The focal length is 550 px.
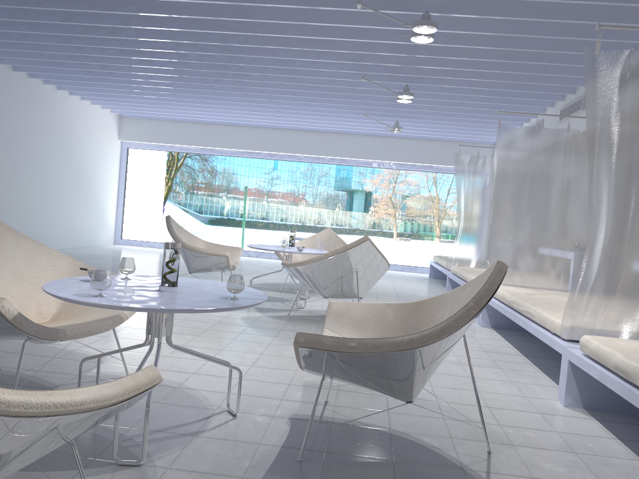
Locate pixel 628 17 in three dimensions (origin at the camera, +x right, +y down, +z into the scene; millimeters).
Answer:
(2235, -1608, 3999)

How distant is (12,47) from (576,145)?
239 inches

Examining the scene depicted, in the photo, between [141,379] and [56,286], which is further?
[56,286]

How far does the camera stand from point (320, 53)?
5.60 m

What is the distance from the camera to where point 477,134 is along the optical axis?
364 inches

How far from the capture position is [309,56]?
561cm

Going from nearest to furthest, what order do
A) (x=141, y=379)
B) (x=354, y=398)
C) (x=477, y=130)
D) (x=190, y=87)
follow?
(x=141, y=379)
(x=354, y=398)
(x=190, y=87)
(x=477, y=130)

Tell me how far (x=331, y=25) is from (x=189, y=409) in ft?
11.1

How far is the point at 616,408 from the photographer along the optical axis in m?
2.84

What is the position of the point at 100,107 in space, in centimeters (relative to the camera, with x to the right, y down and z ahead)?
(-386, -233, 975)

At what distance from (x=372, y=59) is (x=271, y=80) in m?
1.60

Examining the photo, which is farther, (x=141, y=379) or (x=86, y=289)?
(x=86, y=289)

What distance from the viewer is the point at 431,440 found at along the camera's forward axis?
2.26 meters

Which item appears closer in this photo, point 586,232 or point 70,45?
point 586,232

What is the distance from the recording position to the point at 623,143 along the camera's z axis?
9.23 feet

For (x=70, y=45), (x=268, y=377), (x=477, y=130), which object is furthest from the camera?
(x=477, y=130)

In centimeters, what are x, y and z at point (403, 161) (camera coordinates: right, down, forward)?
(153, -143, 1007)

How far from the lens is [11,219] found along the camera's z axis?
300 inches

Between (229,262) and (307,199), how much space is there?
6883 millimetres

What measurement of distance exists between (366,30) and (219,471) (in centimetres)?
407

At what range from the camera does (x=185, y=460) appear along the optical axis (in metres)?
1.88

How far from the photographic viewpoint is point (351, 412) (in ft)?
8.19

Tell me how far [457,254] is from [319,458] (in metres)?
5.60
